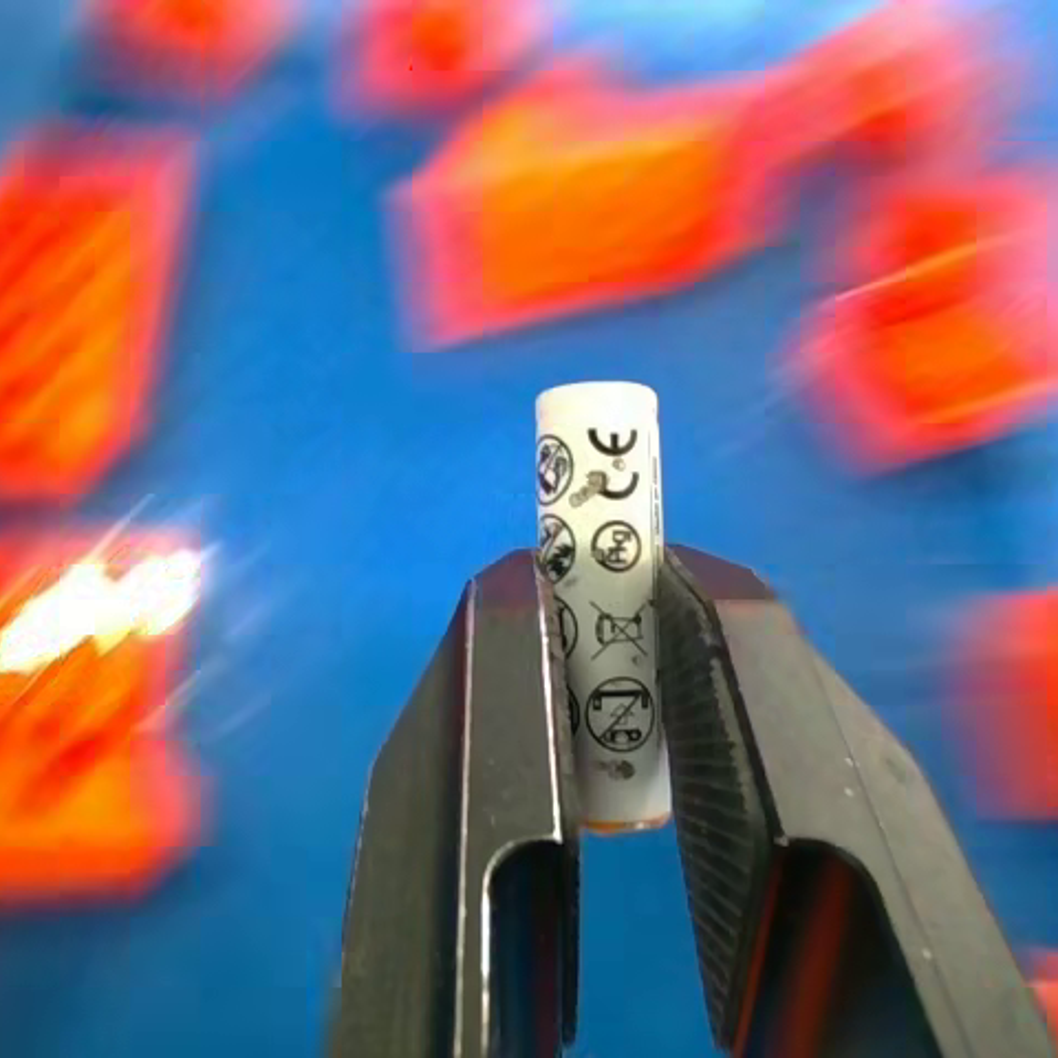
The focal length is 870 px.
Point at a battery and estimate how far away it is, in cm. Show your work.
Position in the image: (598, 594)
Edges: (596, 382), (609, 827)
Span in pixels = √((609 − 596)² + (827 − 382)²) = 445 px
Actual span ≈ 4.7 cm
Distance = focal length × actual span ÷ span in pixels = 870 × 4.7 ÷ 445 = 9.2 cm
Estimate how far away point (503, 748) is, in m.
0.065
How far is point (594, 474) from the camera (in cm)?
9.3
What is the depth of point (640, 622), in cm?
9.1
